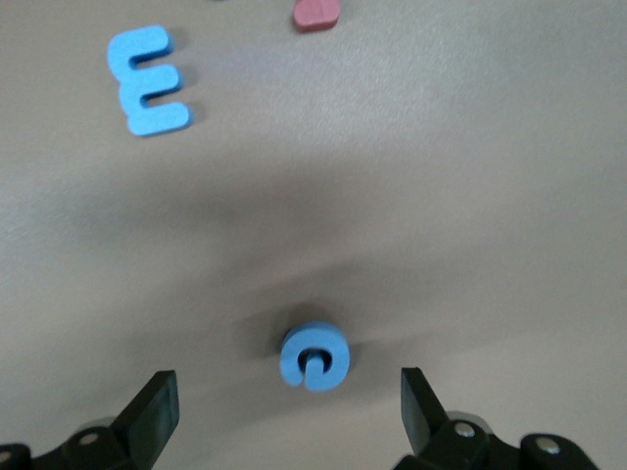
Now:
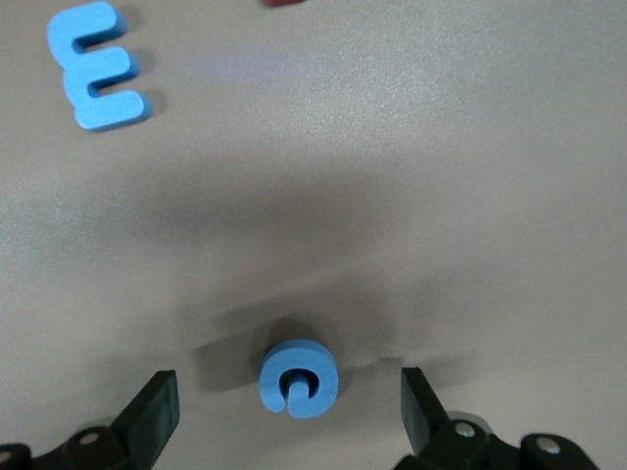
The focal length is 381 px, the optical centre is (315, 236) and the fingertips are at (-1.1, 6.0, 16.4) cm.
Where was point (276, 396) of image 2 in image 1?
[295, 371]
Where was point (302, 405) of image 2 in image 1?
[317, 379]
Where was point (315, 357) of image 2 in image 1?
[329, 337]
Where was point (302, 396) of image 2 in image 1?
[317, 371]
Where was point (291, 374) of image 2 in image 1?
[308, 352]
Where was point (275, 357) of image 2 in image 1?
[294, 338]
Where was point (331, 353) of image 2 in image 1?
[342, 334]
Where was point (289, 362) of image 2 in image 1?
[306, 342]
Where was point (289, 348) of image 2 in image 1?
[306, 329]
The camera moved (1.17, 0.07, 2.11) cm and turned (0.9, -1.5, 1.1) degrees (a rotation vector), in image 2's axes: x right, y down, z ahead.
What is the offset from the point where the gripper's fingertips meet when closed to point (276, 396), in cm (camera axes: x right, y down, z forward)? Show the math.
Match in image 1: (295, 371)
Lens distortion: small
Without the rotation = (295, 371) rotated by (-0.9, 1.5, -1.1) degrees = (308, 378)
Disparity in x = 308 − 276 = 32 px
Pixels from centre = 308 − 315 = -7 px
Depth = (focal length × move right − pixels from centre × move ahead) / disparity = (381 × 1.17 − (-7) × 2.11) / 32 = (445.77 − (-14.77)) / 32 = 460.54 / 32 = 14.4 cm
Right of the camera = (x − centre x) × depth / focal length = (276 − 315) × 14.4 / 381 = -1.5 cm
Down from the camera = (y − centre y) × depth / focal length = (396 − 236) × 14.4 / 381 = 6.0 cm
Offset = (right, down, depth) − fingertips = (-1.5, 6.0, 14.4) − (-1.1, 6.0, 16.4) = (-0.4, 0.0, -2.0) cm
Between the fingers? yes
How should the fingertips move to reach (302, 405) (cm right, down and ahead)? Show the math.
Match in image 1: (317, 379)
Lens distortion: small
Without the rotation = (317, 379) rotated by (-0.9, 1.5, -1.1) degrees = (330, 386)
Disparity in x = 330 − 302 = 28 px
Pixels from centre = 330 − 315 = 15 px
Depth = (focal length × move right − pixels from centre × move ahead) / disparity = (381 × 1.17 − 15 × 2.11) / 28 = (445.77 − 31.65) / 28 = 414.12 / 28 = 14.8 cm
Right of the camera = (x − centre x) × depth / focal length = (302 − 315) × 14.8 / 381 = -0.5 cm
Down from the camera = (y − centre y) × depth / focal length = (405 − 236) × 14.8 / 381 = 6.6 cm
Offset = (right, down, depth) − fingertips = (-0.5, 6.6, 14.8) − (-1.1, 6.0, 16.4) = (0.6, 0.6, -1.6) cm
Between the fingers? yes
